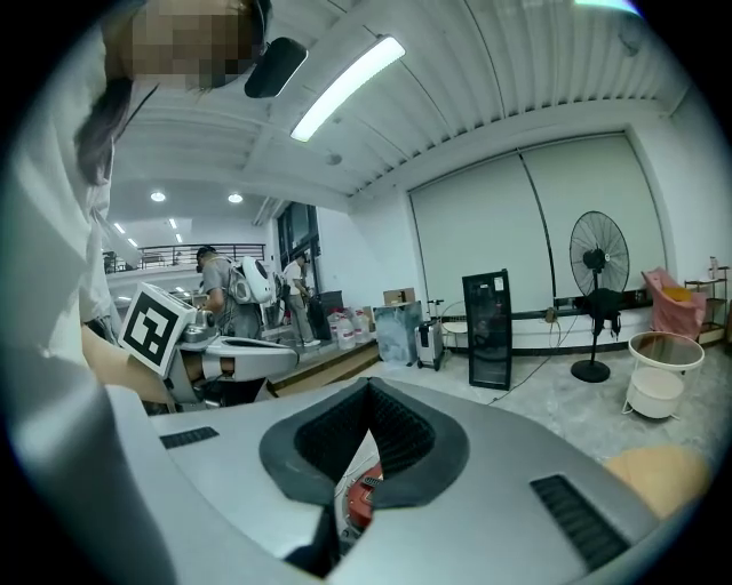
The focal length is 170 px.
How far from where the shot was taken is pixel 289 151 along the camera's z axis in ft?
5.474

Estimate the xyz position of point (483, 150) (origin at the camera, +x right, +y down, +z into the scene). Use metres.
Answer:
(1.460, -1.862, 1.589)

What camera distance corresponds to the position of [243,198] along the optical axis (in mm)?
5056

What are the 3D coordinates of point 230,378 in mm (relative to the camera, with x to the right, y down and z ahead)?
(-134, 81, 129)

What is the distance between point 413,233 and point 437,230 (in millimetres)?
369

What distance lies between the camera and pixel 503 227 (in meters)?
1.795

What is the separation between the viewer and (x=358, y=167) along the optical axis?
2.275 m

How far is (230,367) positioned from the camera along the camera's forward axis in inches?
5.18

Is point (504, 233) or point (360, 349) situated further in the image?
point (360, 349)

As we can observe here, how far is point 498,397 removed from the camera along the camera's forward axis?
45.14 inches

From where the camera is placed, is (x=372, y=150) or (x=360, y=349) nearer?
(x=372, y=150)

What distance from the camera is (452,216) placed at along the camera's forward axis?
2.213m

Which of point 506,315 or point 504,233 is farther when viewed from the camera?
point 504,233

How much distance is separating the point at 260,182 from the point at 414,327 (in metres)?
2.901

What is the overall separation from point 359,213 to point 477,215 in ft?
6.684

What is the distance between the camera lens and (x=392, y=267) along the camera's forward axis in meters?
2.778

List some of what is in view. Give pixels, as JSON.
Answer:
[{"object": "vacuum cleaner", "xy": [363, 493]}]

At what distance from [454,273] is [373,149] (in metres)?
2.075
